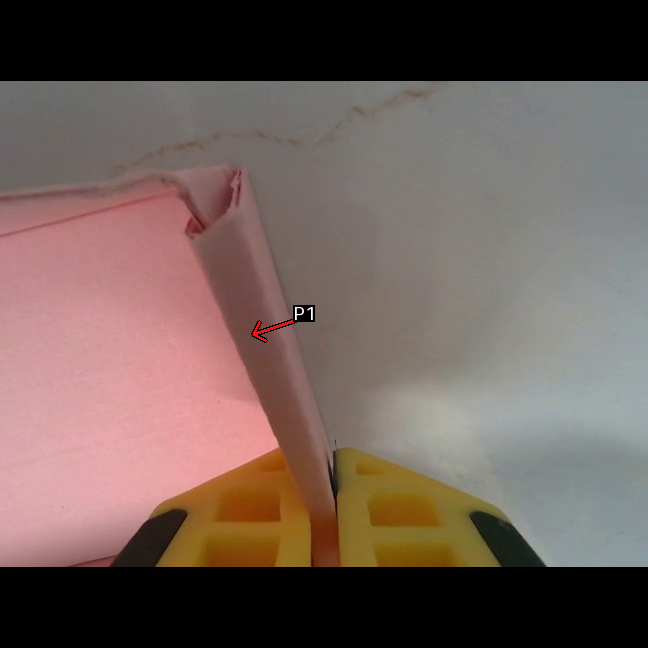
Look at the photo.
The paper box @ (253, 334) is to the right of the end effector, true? no
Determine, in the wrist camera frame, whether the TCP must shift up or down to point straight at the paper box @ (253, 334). up
